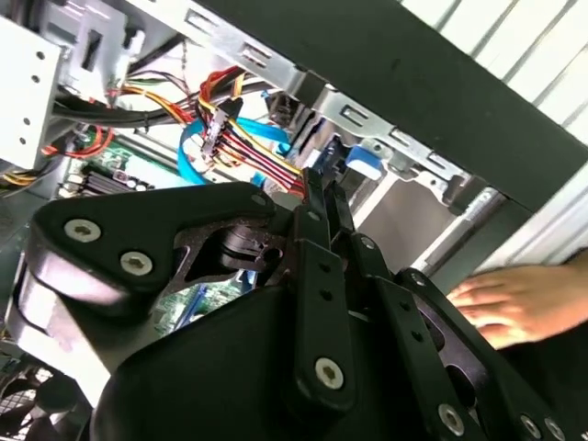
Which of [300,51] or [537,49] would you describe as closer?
[300,51]

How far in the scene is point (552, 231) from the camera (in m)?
0.398

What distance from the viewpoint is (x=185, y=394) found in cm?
5.7

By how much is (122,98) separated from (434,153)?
0.258 metres

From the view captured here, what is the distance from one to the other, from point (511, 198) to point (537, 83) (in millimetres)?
213

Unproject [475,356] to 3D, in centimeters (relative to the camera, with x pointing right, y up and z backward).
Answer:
(4.9, -3.7, -9.6)

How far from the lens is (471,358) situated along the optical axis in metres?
0.097

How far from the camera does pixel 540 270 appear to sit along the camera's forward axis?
0.416 metres

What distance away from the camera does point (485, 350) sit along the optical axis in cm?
9.9

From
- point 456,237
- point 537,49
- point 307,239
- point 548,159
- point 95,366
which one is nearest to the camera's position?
point 95,366

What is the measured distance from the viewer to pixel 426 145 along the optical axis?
16.0 centimetres

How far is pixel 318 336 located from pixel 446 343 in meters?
0.056

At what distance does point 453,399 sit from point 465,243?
0.421 ft

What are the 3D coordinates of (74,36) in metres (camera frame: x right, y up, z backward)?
(-0.164, 0.137, -0.270)

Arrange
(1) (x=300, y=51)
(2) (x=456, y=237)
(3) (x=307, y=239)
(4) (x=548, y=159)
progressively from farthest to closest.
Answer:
(2) (x=456, y=237) > (4) (x=548, y=159) > (1) (x=300, y=51) > (3) (x=307, y=239)

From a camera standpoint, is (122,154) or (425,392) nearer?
(425,392)

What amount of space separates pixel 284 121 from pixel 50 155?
7.12 inches

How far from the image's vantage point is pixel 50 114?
0.519 ft

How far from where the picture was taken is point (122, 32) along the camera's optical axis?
22.8cm

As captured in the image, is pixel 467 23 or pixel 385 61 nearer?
pixel 385 61

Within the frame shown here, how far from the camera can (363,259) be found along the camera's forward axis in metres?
0.118

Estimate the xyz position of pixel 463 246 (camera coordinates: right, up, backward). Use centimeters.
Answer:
(8.7, -1.4, -18.5)

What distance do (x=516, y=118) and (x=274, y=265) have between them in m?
0.119
